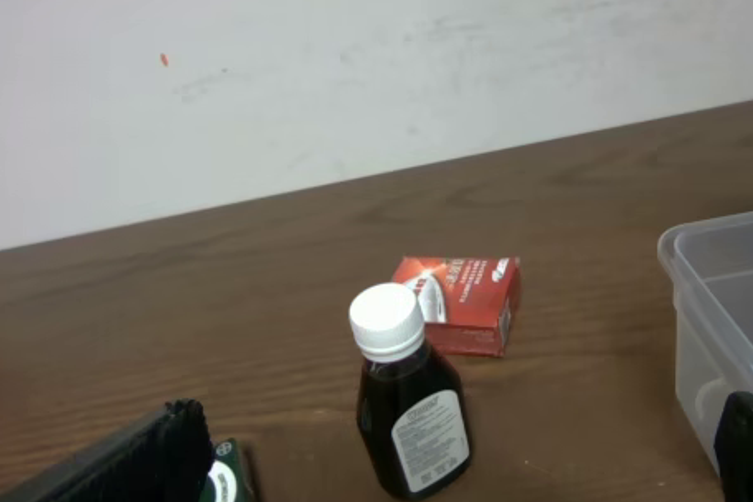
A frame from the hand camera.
### Can the hand, opened 10mm, get around the white cap?
no

### Range to the red box in mm? Just the number.
350

### Straight-line distance, the white cap near column 385, row 309 to the red box near column 466, row 288 in mm? Just the number.
133

